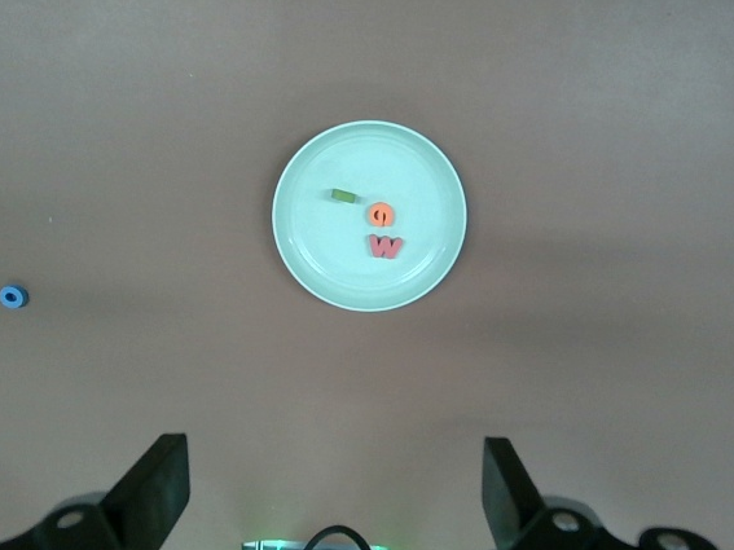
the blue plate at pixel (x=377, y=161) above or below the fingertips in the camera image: above
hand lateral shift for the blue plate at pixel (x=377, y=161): right 0.7 inches
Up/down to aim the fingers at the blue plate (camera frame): up
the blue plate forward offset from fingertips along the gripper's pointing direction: 14.5 inches
